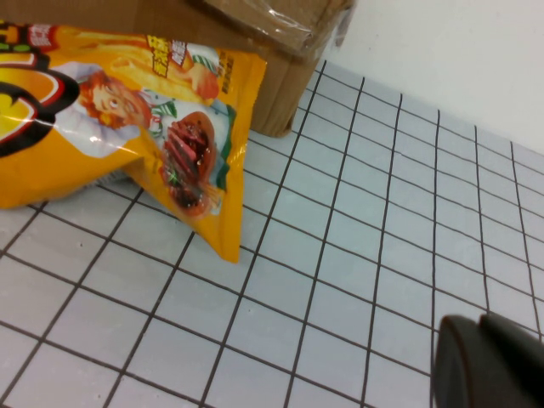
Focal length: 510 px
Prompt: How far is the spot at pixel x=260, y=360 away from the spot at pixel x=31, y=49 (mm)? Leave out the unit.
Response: 234

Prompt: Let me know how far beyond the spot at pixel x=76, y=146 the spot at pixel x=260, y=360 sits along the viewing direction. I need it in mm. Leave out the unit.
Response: 45

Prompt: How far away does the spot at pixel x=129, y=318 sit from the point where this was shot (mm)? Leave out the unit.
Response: 313

